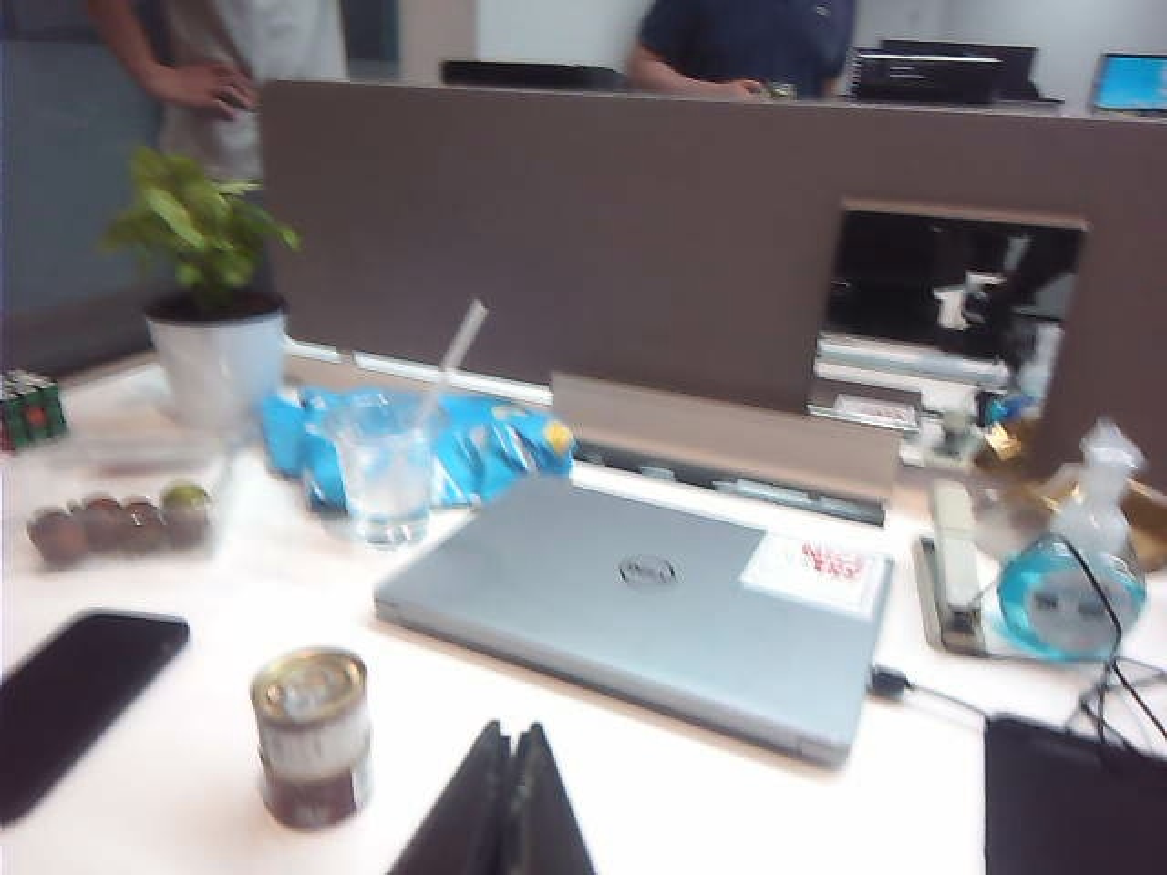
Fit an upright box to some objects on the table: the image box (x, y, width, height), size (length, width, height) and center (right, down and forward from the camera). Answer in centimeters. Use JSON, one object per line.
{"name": "small tin can", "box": [252, 647, 118, 182], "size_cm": [5.1, 5.1, 7.1], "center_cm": [-13.5, 15.5, 42.2]}

